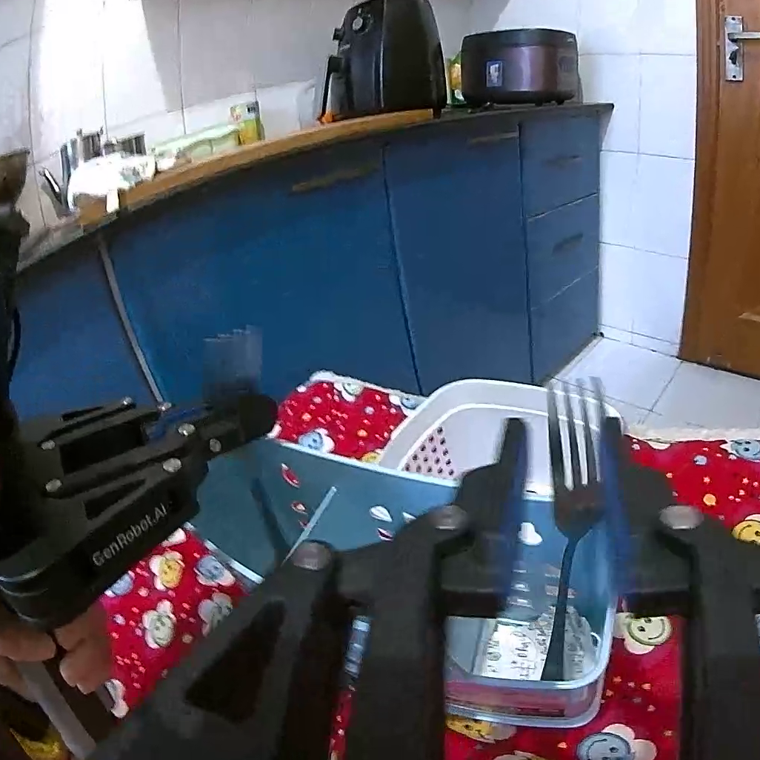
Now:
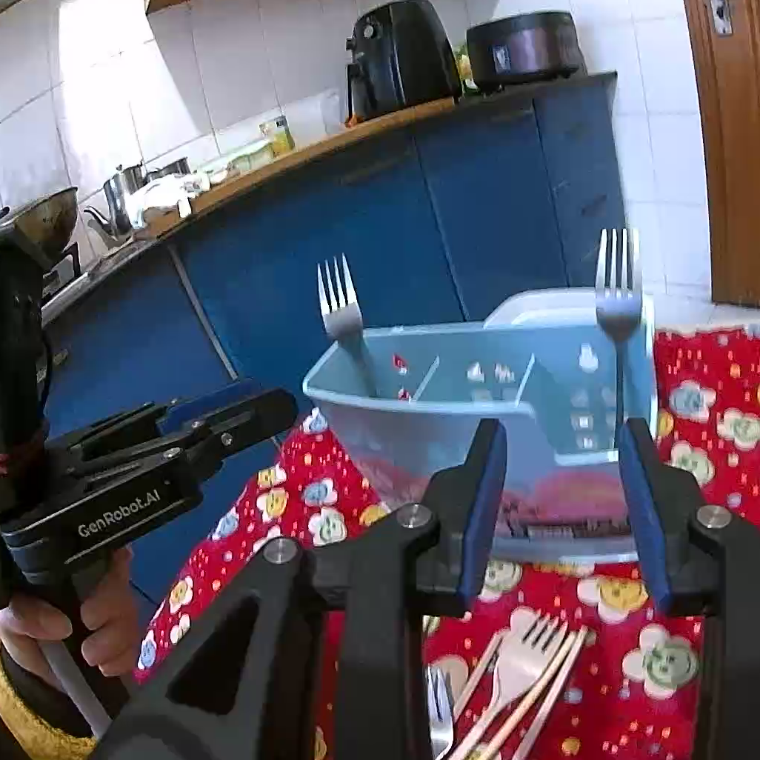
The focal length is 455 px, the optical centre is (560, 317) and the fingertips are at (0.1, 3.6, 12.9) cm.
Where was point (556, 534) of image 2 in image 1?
[475, 707]
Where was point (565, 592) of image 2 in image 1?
out of view
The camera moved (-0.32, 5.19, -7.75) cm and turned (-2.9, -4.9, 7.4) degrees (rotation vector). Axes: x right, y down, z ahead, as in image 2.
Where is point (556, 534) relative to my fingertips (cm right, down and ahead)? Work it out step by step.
Match in image 1: (475, 707)
Lens distortion: too large to triangulate
Estimated depth ≈ 24.2 cm
Right of the camera ≈ -0.2 cm
Down from the camera ≈ 12.6 cm
Offset = (right, down, depth) - fingertips = (-0.2, 12.6, 24.2) - (0.1, 3.6, 12.9) = (-0.3, 9.0, 11.3) cm
Is that point where the fingertips would close? no
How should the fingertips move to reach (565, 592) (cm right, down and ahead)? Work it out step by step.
Match in image 1: out of view, so can't triangulate
Estimated depth ≈ 22.2 cm
Right of the camera ≈ 0.3 cm
Down from the camera ≈ 15.5 cm
Offset = (right, down, depth) - fingertips = (0.3, 15.5, 22.2) - (0.1, 3.6, 12.9) = (0.2, 11.9, 9.3) cm
Is that point where the fingertips would close? no
